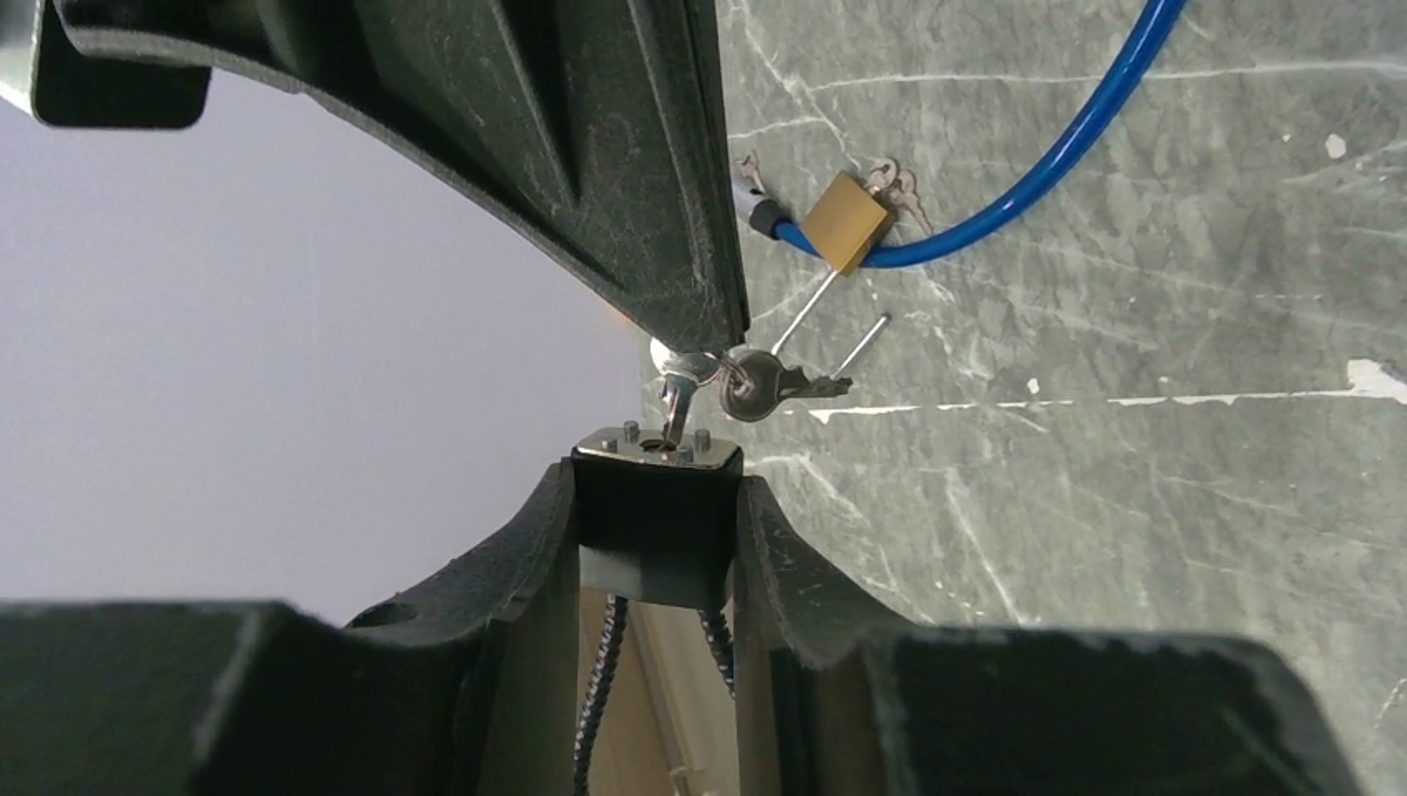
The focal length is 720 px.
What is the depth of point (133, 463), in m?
0.53
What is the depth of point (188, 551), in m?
0.55
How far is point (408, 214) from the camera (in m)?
0.63
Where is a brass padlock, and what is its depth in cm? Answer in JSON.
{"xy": [847, 219], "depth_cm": 43.1}
